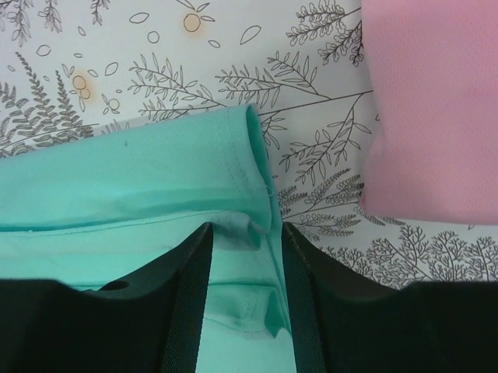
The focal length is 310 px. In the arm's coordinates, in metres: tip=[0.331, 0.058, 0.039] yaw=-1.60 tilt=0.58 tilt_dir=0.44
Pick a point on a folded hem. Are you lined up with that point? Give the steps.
Folded hem: pixel (253, 155)
Where the gripper would land: (249, 225)
Offset right in the image: about 0.001 m
Offset up in the image: about 0.035 m
Image right, in the arm's axes = (cos(yaw), sin(yaw)) = (cos(-1.60), sin(-1.60)) = (-0.029, -1.000)
Image up, in the arm's axes = (-sin(yaw), cos(yaw)) = (1.000, -0.029)
Move = offset right * image right + offset up * image up = 0.001 * (-0.029, -1.000) + 0.035 * (1.000, -0.029) = (0.035, -0.002) m
Target = tip + move = (0.331, 0.058) + (0.035, -0.002) = (0.366, 0.056) m
Length of the move = sqrt(0.035^2 + (-0.002)^2) = 0.035 m
Lined up (within 0.02 m)? 0.035 >= 0.02, so no
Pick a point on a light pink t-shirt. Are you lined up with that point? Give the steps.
Light pink t-shirt: pixel (424, 109)
Where the gripper would land: (249, 225)
Offset right in the image: about 0.068 m
Offset up in the image: about 0.059 m
Image right, in the arm's axes = (cos(yaw), sin(yaw)) = (cos(-1.60), sin(-1.60)) = (-0.029, -1.000)
Image up, in the arm's axes = (-sin(yaw), cos(yaw)) = (1.000, -0.029)
Move = offset right * image right + offset up * image up = 0.068 * (-0.029, -1.000) + 0.059 * (1.000, -0.029) = (0.057, -0.070) m
Target = tip + move = (0.331, 0.058) + (0.057, -0.070) = (0.388, -0.012) m
Length of the move = sqrt(0.057^2 + (-0.070)^2) = 0.090 m
Lined up (within 0.02 m)? 0.090 >= 0.02, so no
